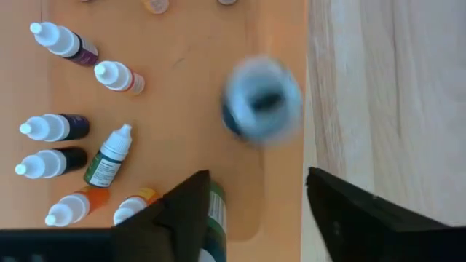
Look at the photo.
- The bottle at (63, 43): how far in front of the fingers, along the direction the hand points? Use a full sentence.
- In the gripper's forward direction, the gap from the tips to the bottle at (63, 43) measures 2.1 inches.
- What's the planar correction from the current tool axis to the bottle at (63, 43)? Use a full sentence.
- To line the gripper up with the bottle at (63, 43) in its own frame, it should move 4.5 inches to the left and 2.3 inches up.
